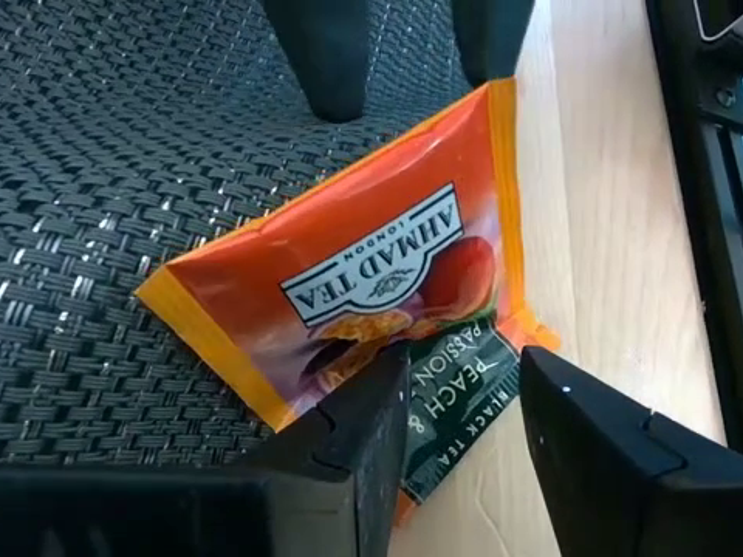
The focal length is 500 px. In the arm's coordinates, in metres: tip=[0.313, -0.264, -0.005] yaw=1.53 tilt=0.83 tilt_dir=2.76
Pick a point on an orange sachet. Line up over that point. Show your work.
Orange sachet: pixel (353, 294)
Where the gripper would land: (450, 371)
Gap right in the image ≈ -0.027 m
Gap up in the image ≈ 0.006 m
Image right, in the arm's axes = (cos(yaw), sin(yaw)) = (cos(1.53), sin(1.53)) = (0.041, 0.999)
Image up, in the arm's axes = (-sin(yaw), cos(yaw)) = (-0.999, 0.041)
Move = gap right × image right + gap up × image up = -0.027 × (0.041, 0.999) + 0.006 × (-0.999, 0.041) = (-0.007, -0.027) m
Target = tip + move = (0.313, -0.264) + (-0.007, -0.027) = (0.306, -0.291) m
Distance to move = √((-0.007)² + (-0.027)²) = 0.028 m
Lined up before moving (within 0.02 m)? 0.028 ≥ 0.02, so no
